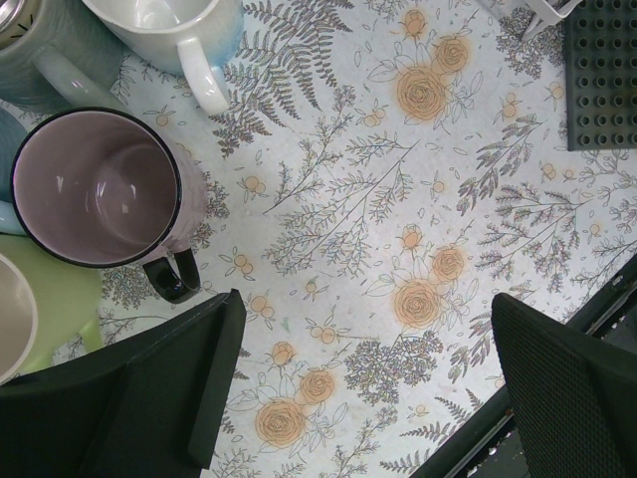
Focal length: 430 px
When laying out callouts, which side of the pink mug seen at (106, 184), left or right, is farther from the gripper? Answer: left
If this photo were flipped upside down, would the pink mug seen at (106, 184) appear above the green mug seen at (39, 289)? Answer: no
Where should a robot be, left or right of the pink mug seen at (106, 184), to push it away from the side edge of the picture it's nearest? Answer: left
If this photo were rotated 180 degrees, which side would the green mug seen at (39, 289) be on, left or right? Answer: right
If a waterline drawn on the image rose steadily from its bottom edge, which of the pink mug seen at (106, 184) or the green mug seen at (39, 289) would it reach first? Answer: the green mug
